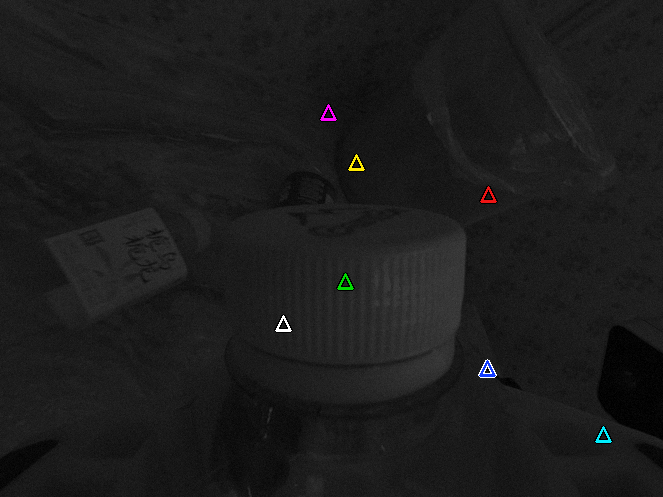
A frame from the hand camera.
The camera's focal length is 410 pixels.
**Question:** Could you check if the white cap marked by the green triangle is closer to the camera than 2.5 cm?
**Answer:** no

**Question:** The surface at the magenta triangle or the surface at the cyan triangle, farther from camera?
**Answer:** surface at the magenta triangle

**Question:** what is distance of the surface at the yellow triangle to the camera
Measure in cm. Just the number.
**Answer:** 56

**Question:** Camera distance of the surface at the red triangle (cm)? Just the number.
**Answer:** 46

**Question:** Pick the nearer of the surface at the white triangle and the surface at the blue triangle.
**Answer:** surface at the white triangle

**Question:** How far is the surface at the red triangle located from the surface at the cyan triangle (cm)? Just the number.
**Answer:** 43

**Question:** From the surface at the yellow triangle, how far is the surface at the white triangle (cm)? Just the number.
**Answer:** 52

